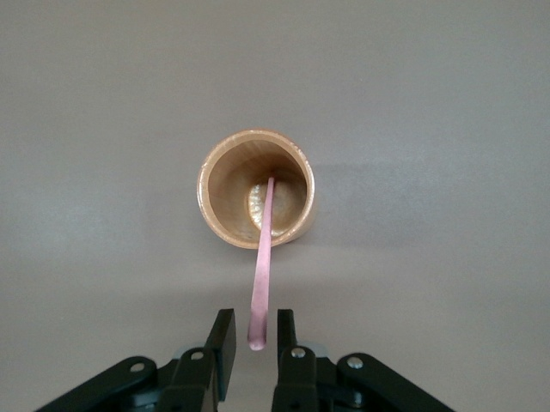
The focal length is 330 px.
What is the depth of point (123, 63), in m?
0.38
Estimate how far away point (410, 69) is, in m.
0.33
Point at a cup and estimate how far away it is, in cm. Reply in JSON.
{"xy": [237, 167], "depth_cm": 28.1}
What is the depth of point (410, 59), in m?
0.33
